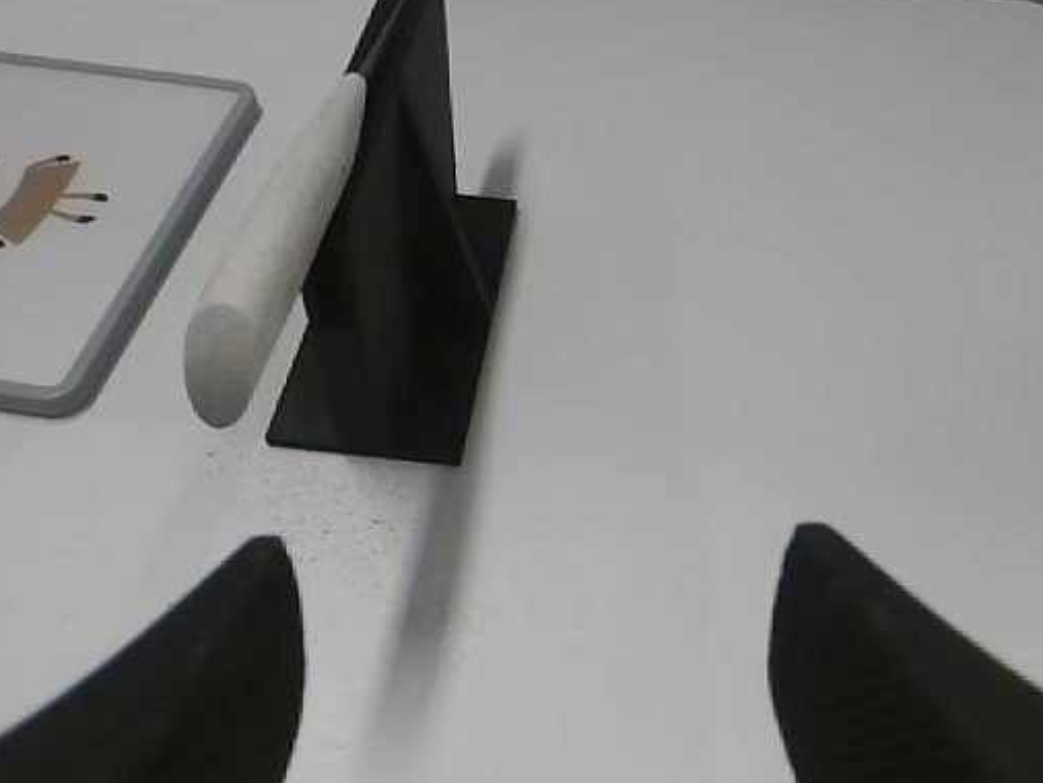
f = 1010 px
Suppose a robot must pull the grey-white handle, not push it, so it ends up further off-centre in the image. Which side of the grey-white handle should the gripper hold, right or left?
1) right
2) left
2)

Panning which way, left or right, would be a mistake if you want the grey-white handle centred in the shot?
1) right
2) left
1)

